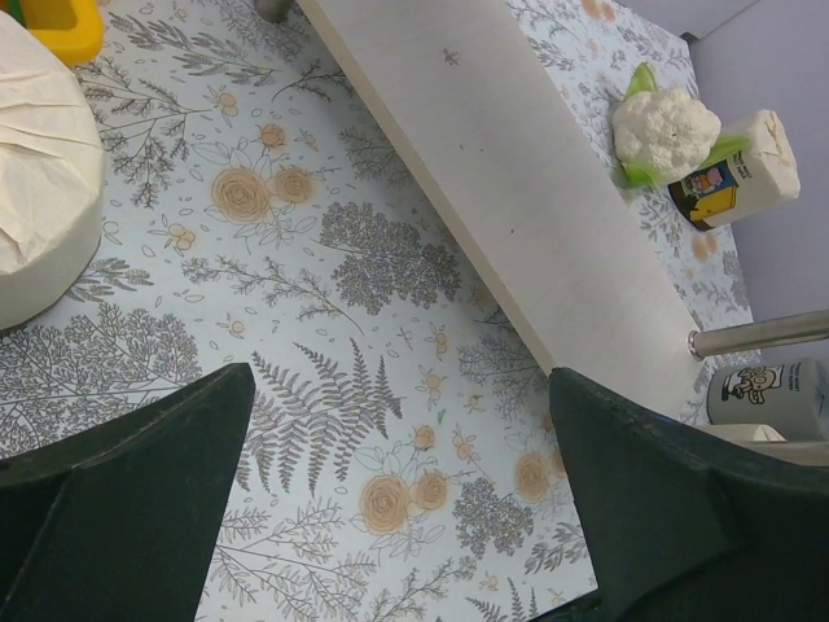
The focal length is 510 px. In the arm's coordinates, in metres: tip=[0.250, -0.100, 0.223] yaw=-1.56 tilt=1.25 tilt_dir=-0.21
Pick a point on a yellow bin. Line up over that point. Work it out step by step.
Yellow bin: at (68, 26)
Where the gripper would land: (219, 428)
Gap right in the picture ≈ -0.116 m
Gap up in the picture ≈ 0.194 m
Picture right, in the arm's axes = (cos(yaw), sin(yaw)) = (cos(-1.56), sin(-1.56)) = (0.011, -1.000)
Picture up, in the arm's axes = (-sin(yaw), cos(yaw)) = (1.000, 0.011)
Move = gap right × picture right + gap up × picture up = -0.116 × (0.011, -1.000) + 0.194 × (1.000, 0.011) = (0.193, 0.118) m
New position = tip + move = (0.250, -0.100) + (0.193, 0.118) = (0.443, 0.018) m
Distance to move = √(0.193² + 0.118²) = 0.226 m
Already lined up (within 0.02 m)? 0.226 ≥ 0.02, so no
